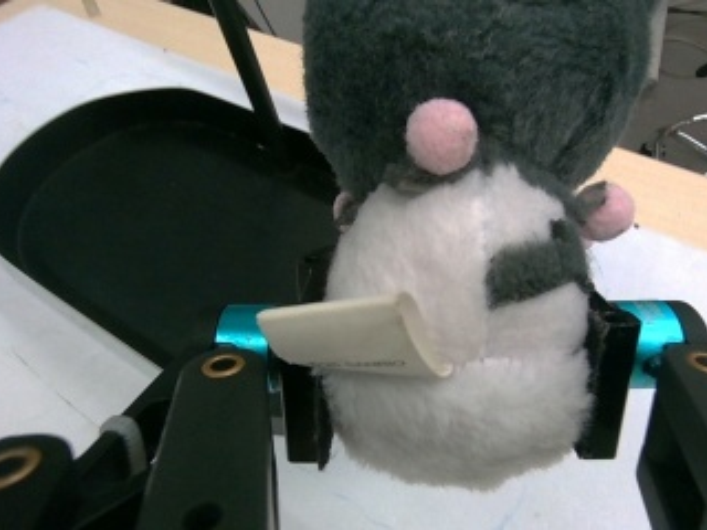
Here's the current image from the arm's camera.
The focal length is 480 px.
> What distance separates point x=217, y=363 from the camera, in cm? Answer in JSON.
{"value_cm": 7.4}
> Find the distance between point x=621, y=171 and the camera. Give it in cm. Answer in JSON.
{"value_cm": 31.8}
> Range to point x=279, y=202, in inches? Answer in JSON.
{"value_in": 12.0}
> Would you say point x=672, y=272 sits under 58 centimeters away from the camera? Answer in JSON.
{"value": true}
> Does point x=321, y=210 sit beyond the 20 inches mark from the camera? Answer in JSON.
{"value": false}
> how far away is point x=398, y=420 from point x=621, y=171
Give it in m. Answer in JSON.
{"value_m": 0.318}
